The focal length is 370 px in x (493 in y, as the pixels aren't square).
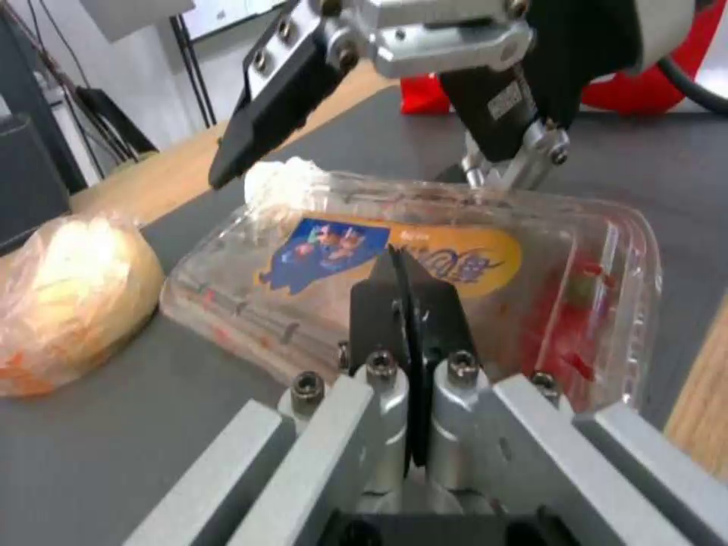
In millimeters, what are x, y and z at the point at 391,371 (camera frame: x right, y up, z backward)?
(7, -18, -89)

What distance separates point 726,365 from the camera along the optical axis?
0.427 ft

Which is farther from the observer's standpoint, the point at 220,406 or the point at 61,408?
the point at 61,408

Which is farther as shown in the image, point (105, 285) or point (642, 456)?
point (105, 285)

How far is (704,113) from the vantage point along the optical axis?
251 mm

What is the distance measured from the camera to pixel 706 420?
119 millimetres

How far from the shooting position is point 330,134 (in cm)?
42.2

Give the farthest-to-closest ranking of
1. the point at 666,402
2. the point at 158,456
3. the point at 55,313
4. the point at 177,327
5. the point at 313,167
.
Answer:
the point at 313,167, the point at 177,327, the point at 55,313, the point at 158,456, the point at 666,402

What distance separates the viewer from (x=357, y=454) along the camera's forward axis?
7.6 centimetres

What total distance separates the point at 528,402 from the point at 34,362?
240mm

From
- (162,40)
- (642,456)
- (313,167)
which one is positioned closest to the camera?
(642,456)

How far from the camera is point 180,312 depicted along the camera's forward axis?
0.224 meters

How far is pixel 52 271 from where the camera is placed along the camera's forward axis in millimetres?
199

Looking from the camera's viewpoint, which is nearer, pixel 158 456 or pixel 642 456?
pixel 642 456

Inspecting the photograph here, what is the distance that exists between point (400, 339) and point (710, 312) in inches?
5.31

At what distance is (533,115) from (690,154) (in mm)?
155

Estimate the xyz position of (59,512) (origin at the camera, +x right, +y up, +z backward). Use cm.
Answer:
(-12.6, -7.5, -15.2)

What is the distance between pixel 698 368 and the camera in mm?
131

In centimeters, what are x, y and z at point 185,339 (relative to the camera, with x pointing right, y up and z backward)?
(-10.4, -3.0, -21.6)

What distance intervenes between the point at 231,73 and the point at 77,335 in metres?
3.233

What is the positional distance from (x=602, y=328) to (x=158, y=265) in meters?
0.254

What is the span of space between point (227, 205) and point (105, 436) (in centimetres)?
20.2

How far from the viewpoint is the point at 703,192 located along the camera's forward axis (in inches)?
7.72
